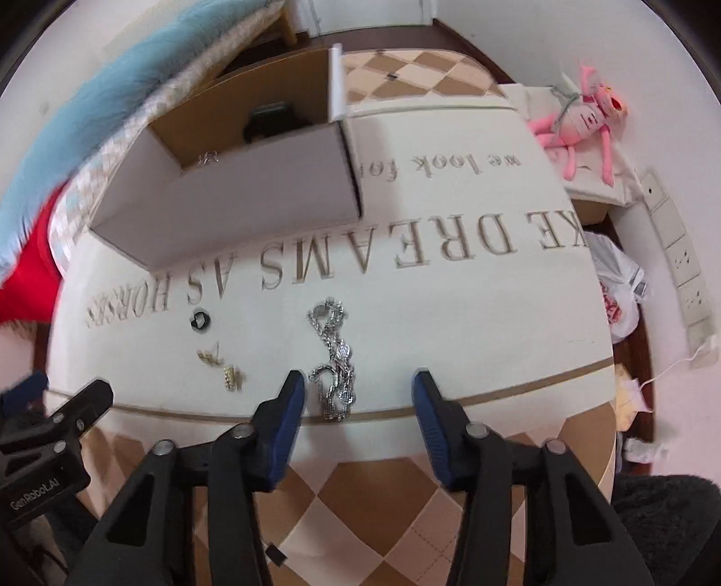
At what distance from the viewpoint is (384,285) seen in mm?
145

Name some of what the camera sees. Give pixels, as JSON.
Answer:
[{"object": "silver chain bracelet", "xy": [334, 356]}, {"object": "pink plush toy", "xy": [581, 121]}]

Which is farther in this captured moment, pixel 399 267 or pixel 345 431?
pixel 399 267

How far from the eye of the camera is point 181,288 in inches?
6.56

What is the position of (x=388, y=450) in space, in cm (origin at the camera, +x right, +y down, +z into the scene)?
(1.4, 6.8, 11.9)

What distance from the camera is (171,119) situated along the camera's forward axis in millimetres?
156

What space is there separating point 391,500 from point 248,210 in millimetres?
168

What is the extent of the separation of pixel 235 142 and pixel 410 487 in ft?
0.932

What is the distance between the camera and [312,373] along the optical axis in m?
0.136

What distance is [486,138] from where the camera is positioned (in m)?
0.171

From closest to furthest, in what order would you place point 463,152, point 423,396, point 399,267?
1. point 423,396
2. point 399,267
3. point 463,152

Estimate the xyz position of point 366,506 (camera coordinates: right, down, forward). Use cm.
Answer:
(0.4, 9.8, 11.1)

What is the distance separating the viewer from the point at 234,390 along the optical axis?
13.9 cm

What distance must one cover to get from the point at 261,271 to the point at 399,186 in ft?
0.331

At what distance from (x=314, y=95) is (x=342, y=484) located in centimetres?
26.0

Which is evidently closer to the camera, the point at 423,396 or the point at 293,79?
the point at 423,396

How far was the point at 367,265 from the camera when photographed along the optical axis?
15.0 centimetres

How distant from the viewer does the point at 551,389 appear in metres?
0.114
